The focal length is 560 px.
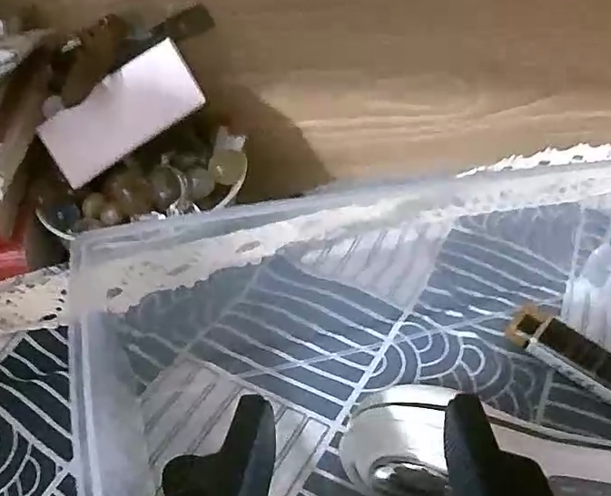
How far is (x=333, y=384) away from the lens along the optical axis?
0.733 feet

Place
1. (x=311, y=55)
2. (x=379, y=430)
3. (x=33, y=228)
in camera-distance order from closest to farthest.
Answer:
(x=379, y=430), (x=33, y=228), (x=311, y=55)

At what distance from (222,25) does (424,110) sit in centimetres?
13.8

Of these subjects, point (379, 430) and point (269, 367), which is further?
point (269, 367)

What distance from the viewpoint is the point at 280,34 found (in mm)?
294

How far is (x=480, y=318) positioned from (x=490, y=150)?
0.544ft

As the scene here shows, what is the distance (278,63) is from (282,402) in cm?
18.8

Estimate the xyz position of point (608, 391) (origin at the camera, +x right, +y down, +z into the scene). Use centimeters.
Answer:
(12.8, 6.1, 20.6)

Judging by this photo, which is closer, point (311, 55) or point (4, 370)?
point (4, 370)

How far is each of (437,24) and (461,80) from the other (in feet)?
0.145

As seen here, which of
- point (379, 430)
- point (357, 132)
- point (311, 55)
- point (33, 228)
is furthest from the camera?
point (357, 132)

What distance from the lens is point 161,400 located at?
214mm

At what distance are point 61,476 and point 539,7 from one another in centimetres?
35.9

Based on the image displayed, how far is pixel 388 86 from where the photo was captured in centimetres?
32.7

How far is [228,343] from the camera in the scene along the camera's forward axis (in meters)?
0.237

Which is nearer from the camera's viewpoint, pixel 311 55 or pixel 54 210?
pixel 54 210

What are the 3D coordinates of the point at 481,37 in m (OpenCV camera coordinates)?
(0.107, -0.132, 0.317)

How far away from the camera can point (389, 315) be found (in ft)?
0.830

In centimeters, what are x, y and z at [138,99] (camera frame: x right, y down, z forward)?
(-7.3, -6.4, 22.7)

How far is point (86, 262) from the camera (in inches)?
6.68

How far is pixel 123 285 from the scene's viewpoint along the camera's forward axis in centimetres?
23.1

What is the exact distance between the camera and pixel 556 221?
29.9 centimetres

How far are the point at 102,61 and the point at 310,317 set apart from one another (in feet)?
0.477
